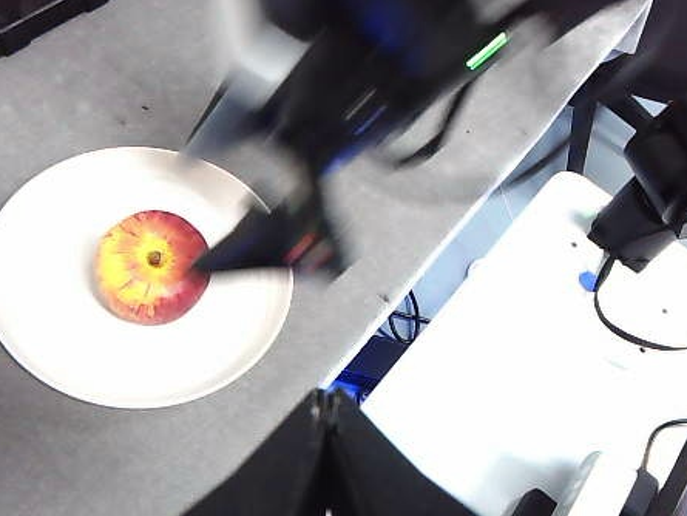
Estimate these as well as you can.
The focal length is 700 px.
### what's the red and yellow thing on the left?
It's an apple.

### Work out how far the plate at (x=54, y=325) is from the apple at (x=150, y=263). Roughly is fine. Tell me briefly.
Looks like 8 cm.

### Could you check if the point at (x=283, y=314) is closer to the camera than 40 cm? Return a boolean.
false

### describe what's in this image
A blurry dark robot arm reaches over a grey tabletop toward a red and yellow apple on a pale plate, with a white surface and some cables off to the right.

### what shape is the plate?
round, like a disc

